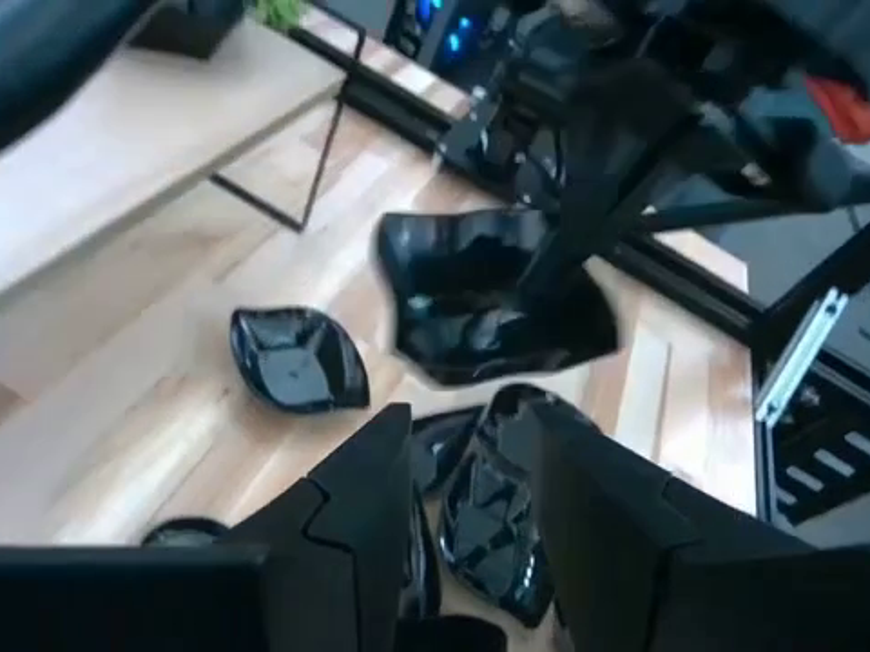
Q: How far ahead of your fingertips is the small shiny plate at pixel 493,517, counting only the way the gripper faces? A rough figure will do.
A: 21 centimetres
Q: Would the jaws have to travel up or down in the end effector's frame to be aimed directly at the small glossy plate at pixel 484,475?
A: Down
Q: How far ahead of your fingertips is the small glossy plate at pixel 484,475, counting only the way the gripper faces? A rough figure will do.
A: 24 centimetres
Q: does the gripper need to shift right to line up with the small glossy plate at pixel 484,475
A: Yes
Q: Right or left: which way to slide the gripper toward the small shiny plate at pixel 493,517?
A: Right
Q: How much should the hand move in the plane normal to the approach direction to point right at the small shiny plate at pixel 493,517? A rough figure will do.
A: Right 4 centimetres / down 18 centimetres
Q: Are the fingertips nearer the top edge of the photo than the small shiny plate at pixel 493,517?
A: Yes
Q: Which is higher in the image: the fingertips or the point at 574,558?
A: The fingertips
